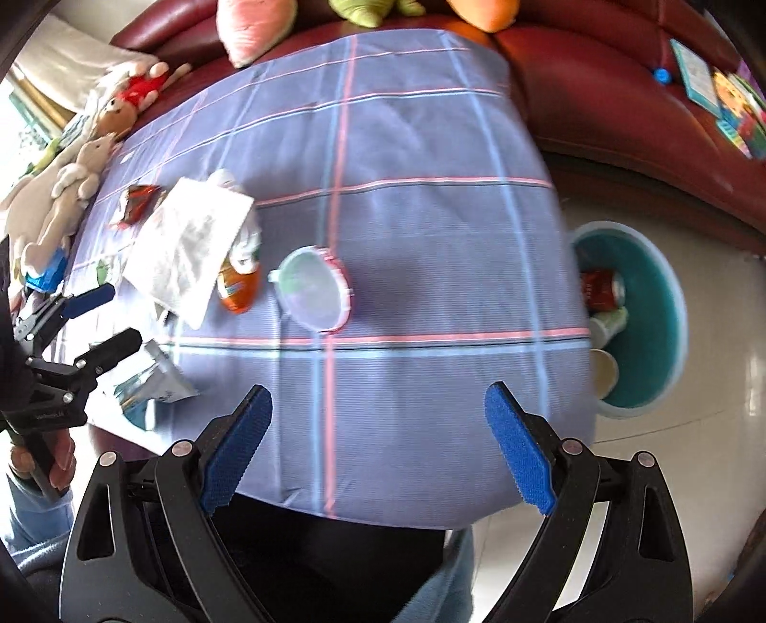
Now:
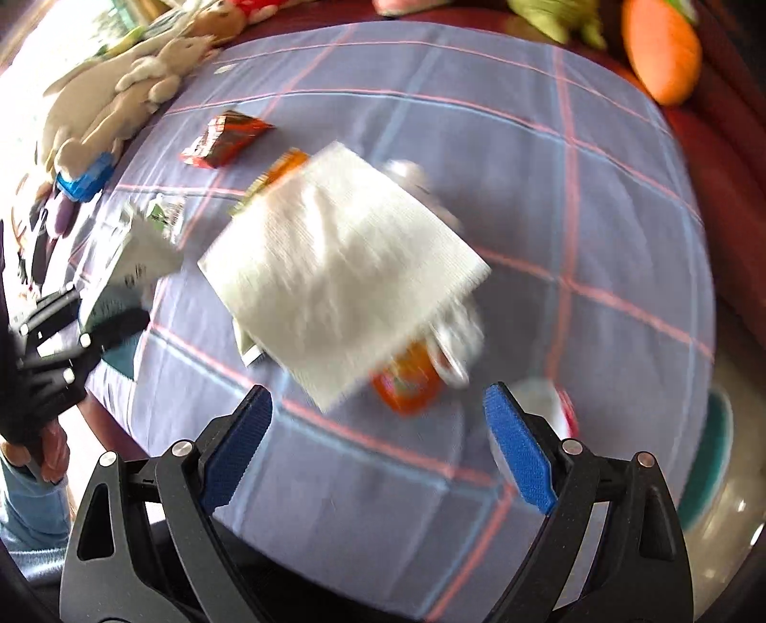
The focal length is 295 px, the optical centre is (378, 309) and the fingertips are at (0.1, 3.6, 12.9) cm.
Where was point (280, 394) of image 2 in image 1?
[178, 334]
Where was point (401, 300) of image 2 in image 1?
[214, 241]
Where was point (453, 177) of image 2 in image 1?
[256, 166]
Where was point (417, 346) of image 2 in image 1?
[225, 262]
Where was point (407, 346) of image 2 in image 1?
[222, 265]
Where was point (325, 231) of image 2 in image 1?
[176, 226]
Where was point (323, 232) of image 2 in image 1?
[175, 226]
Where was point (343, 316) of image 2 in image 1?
[190, 264]
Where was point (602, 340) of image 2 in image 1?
[373, 209]
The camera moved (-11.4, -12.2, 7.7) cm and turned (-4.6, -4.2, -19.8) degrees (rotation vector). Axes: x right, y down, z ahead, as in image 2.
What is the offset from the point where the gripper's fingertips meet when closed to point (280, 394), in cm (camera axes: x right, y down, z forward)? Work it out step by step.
In image 1: (178, 334)
Lens distortion: too large to triangulate
Estimated depth ≈ 19.2 cm
Right of the camera ≈ -6.9 cm
Down from the camera ≈ 5.9 cm
Offset = (right, down, depth) − fingertips = (-6.9, 5.9, 19.2) − (0.1, 3.6, 12.9) = (-7.0, 2.3, 6.3) cm
Between the fingers? no
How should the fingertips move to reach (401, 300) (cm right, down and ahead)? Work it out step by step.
In image 1: (214, 241)
Lens distortion: too large to triangulate
Estimated depth ≈ 16.5 cm
Right of the camera = (x − centre x) × depth ÷ focal length = (401 − 378) × 16.5 ÷ 295 = 1.3 cm
Down from the camera = (y − centre y) × depth ÷ focal length = (300 − 309) × 16.5 ÷ 295 = -0.5 cm
Offset = (right, down, depth) − fingertips = (1.3, -0.5, 16.5) − (0.1, 3.6, 12.9) = (1.2, -4.1, 3.6) cm
Between the fingers? no
